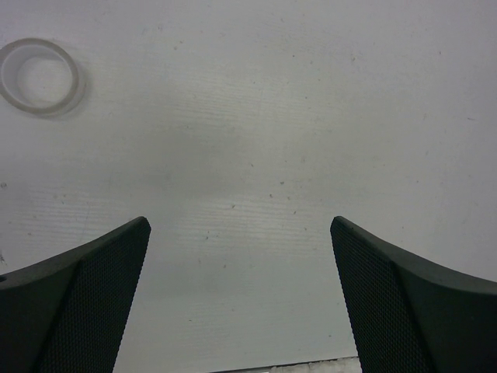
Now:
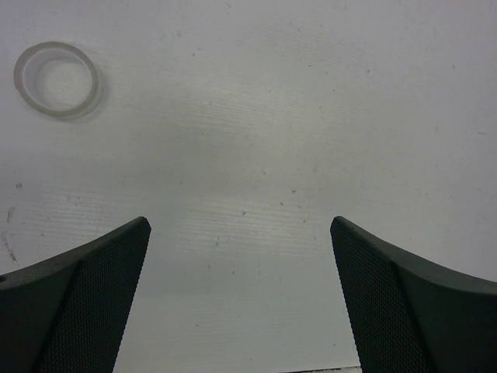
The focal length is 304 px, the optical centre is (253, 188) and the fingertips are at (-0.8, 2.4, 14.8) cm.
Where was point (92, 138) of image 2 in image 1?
[76, 135]
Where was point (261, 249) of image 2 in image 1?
[251, 241]
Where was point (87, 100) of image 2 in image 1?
[68, 97]
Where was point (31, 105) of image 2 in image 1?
[11, 102]
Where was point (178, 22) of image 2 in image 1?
[159, 16]
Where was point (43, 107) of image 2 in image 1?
[23, 104]
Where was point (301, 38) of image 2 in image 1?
[284, 28]
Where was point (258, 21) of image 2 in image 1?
[240, 12]
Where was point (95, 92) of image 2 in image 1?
[76, 89]
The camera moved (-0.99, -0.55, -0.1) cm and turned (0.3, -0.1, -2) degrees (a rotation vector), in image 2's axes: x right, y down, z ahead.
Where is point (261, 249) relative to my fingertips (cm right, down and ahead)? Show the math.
In image 1: (251, 241)
Lens distortion: small
Without the rotation = (251, 241) rotated by (-0.3, 0.1, 2) degrees = (250, 243)
Shift in x = 250 - 261 = -11 px
Pixels from centre = 250 - 253 = -3 px
Depth = (focal length * move right - pixels from centre * move ahead) / shift = (304 * (-0.99) - (-3) * (-0.1)) / (-11) = (-300.96 - 0.3) / (-11) = -301.26 / (-11) = 27.4 cm
Right of the camera = (x - centre x) * depth / focal length = (261 - 253) * 27.4 / 304 = 0.7 cm
Down from the camera = (y - centre y) * depth / focal length = (249 - 188) * 27.4 / 304 = 5.5 cm
Offset = (right, down, depth) - fingertips = (0.7, 5.5, 27.4) - (-0.8, 2.4, 14.8) = (1.5, 3.1, 12.6) cm
Between the fingers? no
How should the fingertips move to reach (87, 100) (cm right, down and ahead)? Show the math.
In image 1: (68, 97)
Lens distortion: small
Without the rotation = (68, 97) rotated by (-0.3, 0.1, 2) degrees = (72, 92)
Shift in x = 72 - 87 = -15 px
Pixels from centre = 72 - 253 = -181 px
Depth = (focal length * move right - pixels from centre * move ahead) / shift = (304 * (-0.99) - (-181) * (-0.1)) / (-15) = (-300.96 - 18.1) / (-15) = -319.06 / (-15) = 21.3 cm
Right of the camera ~ -11.8 cm
Down from the camera ~ -6.3 cm
Offset = (right, down, depth) - fingertips = (-11.8, -6.3, 21.3) - (-0.8, 2.4, 14.8) = (-11.0, -8.7, 6.5) cm
Between the fingers? no
